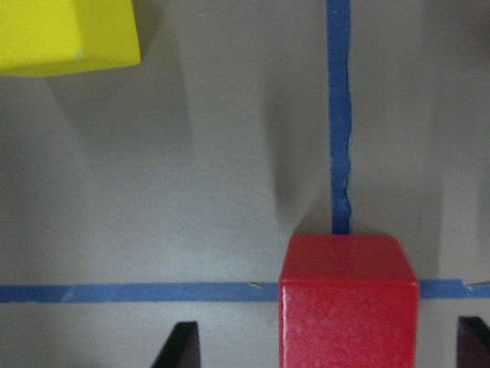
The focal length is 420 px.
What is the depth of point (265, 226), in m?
0.198
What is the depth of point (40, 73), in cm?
17.3
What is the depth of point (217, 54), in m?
0.183
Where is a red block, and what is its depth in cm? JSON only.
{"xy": [349, 289], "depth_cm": 15.0}
